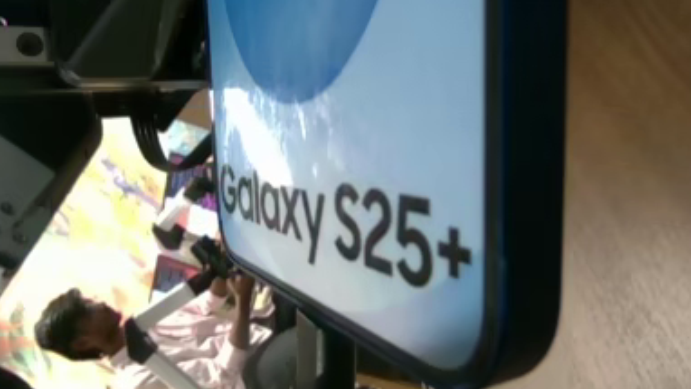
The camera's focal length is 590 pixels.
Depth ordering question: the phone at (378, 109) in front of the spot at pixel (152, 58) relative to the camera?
Yes

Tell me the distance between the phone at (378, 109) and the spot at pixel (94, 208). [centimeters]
303.2 cm

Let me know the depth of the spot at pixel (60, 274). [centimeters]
287.1 cm

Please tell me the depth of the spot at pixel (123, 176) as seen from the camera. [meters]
2.805 m

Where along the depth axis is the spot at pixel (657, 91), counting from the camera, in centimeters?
41.5 cm

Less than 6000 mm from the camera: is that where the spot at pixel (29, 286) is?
Yes

